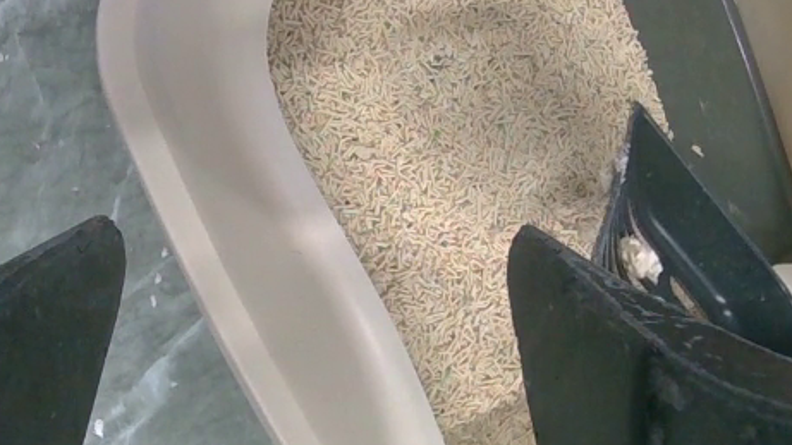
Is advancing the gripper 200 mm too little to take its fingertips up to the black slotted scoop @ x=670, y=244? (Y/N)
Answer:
N.
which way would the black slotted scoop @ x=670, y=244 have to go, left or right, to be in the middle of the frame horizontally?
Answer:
left
